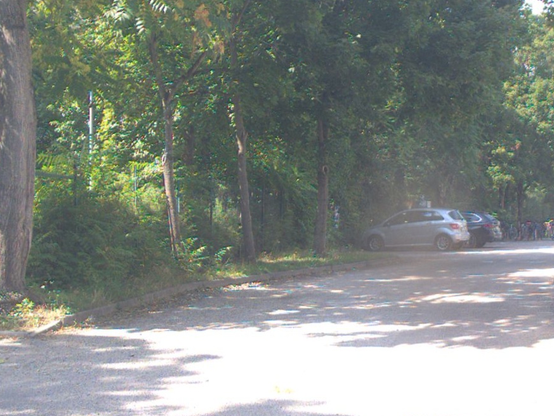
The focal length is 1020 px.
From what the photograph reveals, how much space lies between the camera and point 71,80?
49.0ft

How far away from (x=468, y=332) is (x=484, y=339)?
2.07ft

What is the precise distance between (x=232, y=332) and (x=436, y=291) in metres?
6.03

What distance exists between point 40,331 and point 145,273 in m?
5.40

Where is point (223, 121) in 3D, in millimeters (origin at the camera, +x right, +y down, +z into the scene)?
(-1371, -2126, 26538)

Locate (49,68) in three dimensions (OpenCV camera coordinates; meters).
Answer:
(-3.36, -1.96, 15.28)

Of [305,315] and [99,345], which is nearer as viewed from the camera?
[99,345]

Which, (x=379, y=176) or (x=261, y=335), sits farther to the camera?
(x=379, y=176)

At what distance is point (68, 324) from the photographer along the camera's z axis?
12813 millimetres

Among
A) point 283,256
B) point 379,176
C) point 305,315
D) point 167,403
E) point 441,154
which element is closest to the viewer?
point 167,403

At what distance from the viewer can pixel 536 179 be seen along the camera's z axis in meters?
62.5

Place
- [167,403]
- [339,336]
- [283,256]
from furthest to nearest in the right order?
[283,256]
[339,336]
[167,403]

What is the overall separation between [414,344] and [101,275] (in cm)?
572

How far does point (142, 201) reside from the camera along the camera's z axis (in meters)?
19.8

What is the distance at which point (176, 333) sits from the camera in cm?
1263

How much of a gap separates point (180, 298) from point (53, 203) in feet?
8.80

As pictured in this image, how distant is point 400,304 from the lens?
15.5 meters

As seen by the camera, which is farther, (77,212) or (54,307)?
(77,212)

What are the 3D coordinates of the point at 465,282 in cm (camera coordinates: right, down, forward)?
(361, 136, 1952)

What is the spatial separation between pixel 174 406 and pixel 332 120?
1759cm

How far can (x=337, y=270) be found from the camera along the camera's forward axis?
77.6ft

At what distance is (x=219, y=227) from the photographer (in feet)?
81.8

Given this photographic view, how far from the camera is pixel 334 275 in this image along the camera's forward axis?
22.2 m
